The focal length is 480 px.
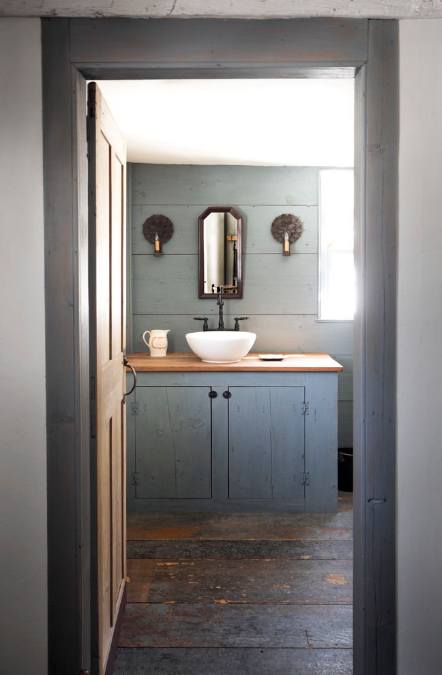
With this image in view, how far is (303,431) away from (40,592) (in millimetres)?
1907

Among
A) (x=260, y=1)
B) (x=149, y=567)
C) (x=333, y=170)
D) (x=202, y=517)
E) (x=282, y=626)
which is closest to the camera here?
(x=260, y=1)

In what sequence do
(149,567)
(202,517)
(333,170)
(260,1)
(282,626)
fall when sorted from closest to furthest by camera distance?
1. (260,1)
2. (282,626)
3. (149,567)
4. (202,517)
5. (333,170)

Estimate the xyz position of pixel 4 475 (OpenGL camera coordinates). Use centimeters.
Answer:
(-68, -43, -150)

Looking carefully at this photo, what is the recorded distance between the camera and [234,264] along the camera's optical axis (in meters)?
3.62

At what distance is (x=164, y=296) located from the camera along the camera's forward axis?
144 inches

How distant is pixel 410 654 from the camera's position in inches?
58.9

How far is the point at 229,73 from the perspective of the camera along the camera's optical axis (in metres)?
1.52

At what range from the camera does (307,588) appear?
229 centimetres

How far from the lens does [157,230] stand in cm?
359

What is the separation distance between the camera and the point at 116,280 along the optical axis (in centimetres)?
195

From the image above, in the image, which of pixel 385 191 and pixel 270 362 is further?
pixel 270 362

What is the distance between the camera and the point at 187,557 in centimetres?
257

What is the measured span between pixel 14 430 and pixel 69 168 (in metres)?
0.83

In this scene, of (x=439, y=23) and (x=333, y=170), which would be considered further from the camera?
(x=333, y=170)

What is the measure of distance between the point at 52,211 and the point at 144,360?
187 centimetres

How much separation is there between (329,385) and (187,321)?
4.01 feet

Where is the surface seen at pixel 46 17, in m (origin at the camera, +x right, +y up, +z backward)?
(-0.53, 0.97, -1.45)

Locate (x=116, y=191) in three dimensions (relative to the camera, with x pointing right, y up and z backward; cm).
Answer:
(-42, 59, -193)

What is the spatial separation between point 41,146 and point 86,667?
64.2 inches

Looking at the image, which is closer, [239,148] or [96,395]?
[96,395]

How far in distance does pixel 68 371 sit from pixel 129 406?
64.3 inches

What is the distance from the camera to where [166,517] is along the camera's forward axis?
10.0 feet
